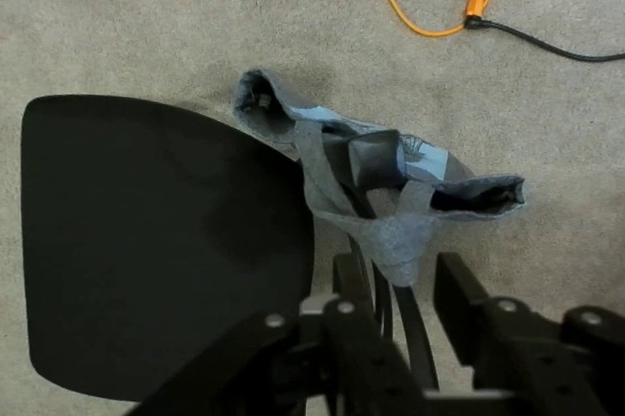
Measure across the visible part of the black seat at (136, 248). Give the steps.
Actual size ≈ 42.2 cm
Edges: (23, 248), (313, 248)
Size in the image = 313 - 23 = 290 px
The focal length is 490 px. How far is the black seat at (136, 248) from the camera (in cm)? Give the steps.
Depth = focal length * actual size / size in the image = 490 * 42.2 / 290 = 71.3 cm
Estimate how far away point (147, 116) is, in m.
0.677
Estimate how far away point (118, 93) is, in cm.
113.3
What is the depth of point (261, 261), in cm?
69.2
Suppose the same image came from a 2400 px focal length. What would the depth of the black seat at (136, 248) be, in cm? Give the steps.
Depth = focal length * actual size / size in the image = 2400 * 42.2 / 290 = 349.2 cm
